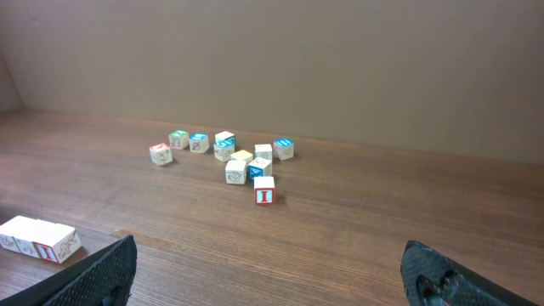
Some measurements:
end effector advance needed to reach the pale apple-marked cube seen at (236, 166): 13.2 inches
sideways move to the pale apple-marked cube seen at (236, 166): left 2.2 inches
